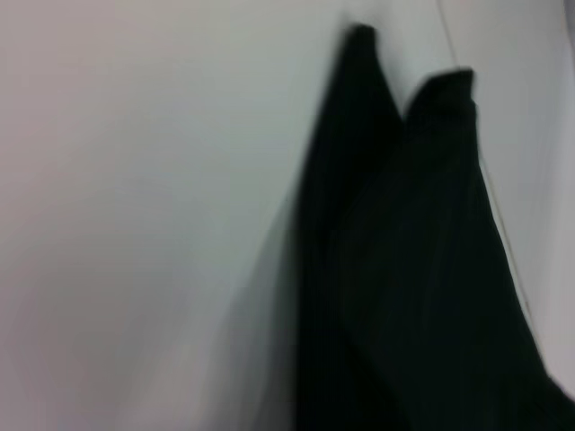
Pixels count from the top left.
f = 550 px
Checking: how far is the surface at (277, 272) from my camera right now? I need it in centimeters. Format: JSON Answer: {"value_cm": 19.6}
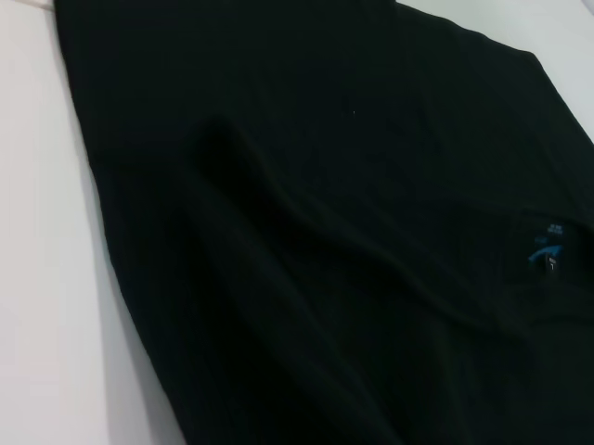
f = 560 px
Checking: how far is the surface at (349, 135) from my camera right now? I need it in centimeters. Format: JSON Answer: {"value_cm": 34.5}
